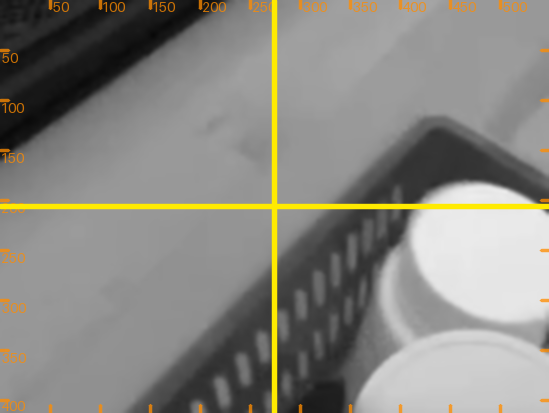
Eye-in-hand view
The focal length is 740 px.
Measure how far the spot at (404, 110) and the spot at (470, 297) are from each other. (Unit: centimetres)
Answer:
roughly 14.8 cm
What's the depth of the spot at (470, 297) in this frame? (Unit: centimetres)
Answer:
Roughly 13.7 cm from the viewpoint.
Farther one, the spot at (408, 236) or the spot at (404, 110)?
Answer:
The more distant is the spot at (404, 110).
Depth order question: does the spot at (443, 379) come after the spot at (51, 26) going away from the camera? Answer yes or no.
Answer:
No.
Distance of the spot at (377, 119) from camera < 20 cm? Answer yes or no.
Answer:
No.
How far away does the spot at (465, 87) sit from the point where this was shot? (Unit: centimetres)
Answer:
Looks like 28.6 cm.
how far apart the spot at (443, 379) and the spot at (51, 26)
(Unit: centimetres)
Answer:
Roughly 20.2 cm.
